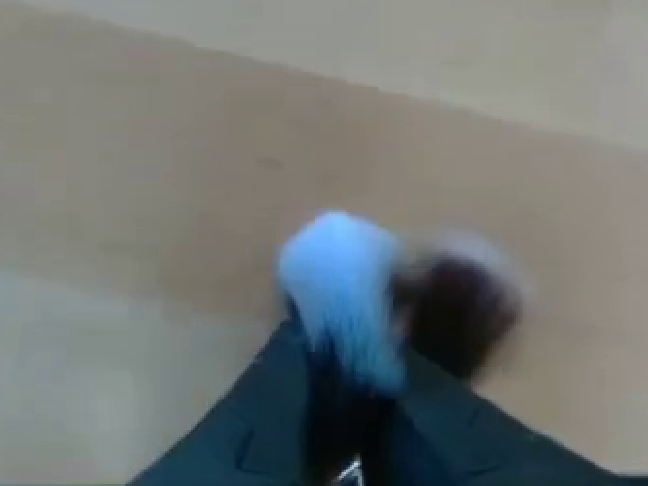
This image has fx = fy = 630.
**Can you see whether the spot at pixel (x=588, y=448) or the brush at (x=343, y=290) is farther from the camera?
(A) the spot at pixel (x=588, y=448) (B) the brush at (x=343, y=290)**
(A)

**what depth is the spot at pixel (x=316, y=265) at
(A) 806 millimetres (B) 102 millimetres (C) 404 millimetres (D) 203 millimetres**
(B)

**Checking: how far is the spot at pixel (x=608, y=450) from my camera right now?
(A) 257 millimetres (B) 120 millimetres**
(B)

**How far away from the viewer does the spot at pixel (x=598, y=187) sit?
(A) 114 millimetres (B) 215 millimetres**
(A)

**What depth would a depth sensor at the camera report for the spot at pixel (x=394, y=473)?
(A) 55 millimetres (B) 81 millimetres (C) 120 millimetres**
(B)

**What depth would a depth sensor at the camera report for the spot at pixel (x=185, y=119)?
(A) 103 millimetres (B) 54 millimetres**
(A)

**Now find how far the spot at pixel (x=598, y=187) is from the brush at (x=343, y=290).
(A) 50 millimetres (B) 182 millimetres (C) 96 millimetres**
(A)

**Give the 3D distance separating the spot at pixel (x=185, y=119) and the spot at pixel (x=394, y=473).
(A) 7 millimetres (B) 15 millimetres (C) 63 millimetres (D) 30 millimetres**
(C)

